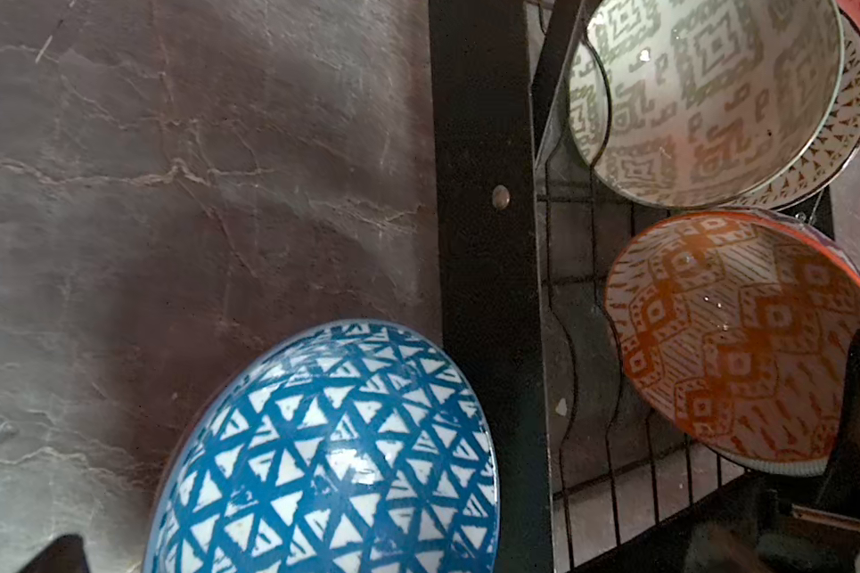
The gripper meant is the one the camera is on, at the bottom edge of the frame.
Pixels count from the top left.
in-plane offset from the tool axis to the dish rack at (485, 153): right 39 millimetres; up 9 millimetres
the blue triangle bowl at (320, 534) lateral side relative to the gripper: left
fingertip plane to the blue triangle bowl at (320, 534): 83 millimetres
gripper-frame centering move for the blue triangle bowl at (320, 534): left 22 millimetres; down 101 millimetres
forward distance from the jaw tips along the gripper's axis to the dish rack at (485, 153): 147 millimetres
